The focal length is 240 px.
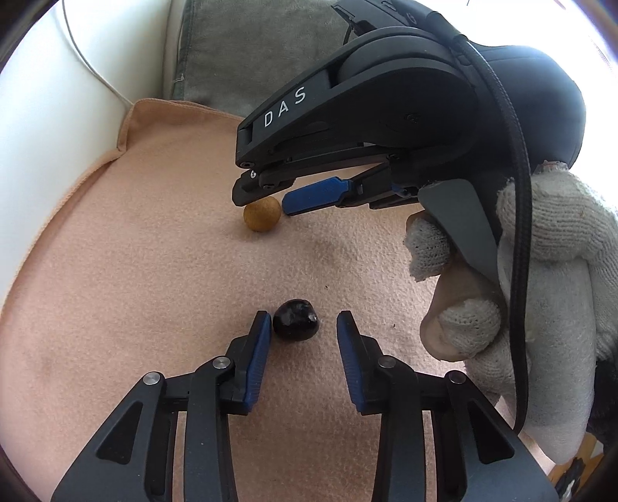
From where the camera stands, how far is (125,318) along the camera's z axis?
0.10 metres

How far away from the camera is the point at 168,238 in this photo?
141 mm

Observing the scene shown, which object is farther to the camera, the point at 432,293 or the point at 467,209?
the point at 432,293

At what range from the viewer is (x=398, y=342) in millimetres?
139

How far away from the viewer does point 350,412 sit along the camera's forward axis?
0.343 feet

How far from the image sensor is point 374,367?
7.6cm

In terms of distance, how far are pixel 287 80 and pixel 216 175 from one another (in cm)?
13.9

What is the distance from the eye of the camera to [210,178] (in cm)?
18.5

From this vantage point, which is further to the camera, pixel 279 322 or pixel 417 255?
pixel 279 322

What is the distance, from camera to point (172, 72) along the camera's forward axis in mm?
187

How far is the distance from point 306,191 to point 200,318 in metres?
0.11

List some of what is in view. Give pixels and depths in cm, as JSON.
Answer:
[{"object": "peach cloth", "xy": [155, 270], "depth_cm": 12.4}]

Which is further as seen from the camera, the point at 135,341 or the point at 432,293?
the point at 432,293

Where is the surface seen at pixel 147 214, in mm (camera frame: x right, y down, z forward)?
(-117, -31, 147)

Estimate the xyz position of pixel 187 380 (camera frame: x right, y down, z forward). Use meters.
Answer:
(-0.042, 0.045, 0.070)

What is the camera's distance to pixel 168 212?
0.15 m

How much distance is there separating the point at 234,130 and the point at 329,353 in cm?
24.1

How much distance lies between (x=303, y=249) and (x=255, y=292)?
49 millimetres
